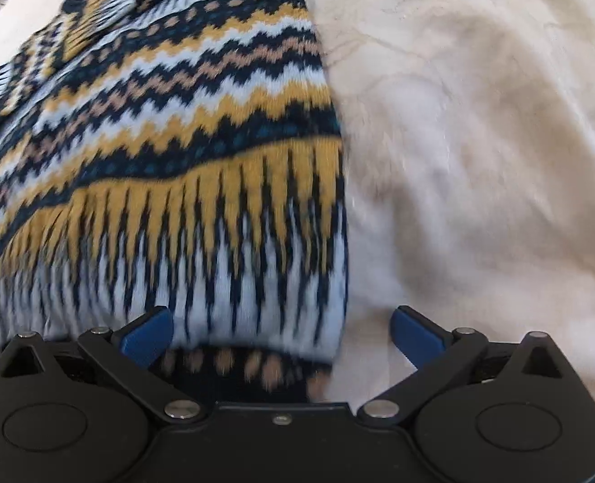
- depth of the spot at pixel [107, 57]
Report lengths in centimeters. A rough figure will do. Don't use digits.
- twenty-two centimetres
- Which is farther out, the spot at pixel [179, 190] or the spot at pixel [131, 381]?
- the spot at pixel [179, 190]
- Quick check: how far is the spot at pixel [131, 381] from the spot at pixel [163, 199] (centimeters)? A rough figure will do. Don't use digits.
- twelve centimetres
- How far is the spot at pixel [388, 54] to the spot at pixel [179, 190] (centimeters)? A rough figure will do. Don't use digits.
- thirteen centimetres
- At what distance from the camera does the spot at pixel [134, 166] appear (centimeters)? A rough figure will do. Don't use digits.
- seventeen centimetres
